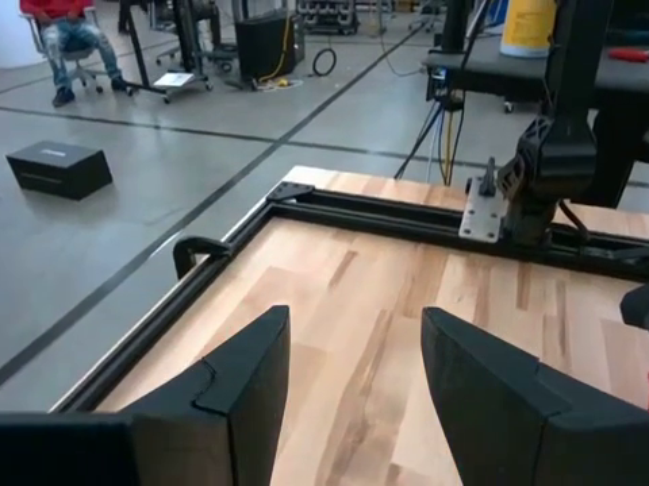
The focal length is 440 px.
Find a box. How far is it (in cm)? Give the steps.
Location: (58, 169)
Opposite edges: (7, 160), (111, 179)
Apparent size = sqrt((111 - 7)^2 + (179 - 160)^2) = 106 px
True size: about 63.2 cm
Distance = focal length * true size / apparent size = 440 * 63.2 / 106 = 262.3 cm
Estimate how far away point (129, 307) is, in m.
1.797
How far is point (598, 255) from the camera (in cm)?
54.0
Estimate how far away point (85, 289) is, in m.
1.902
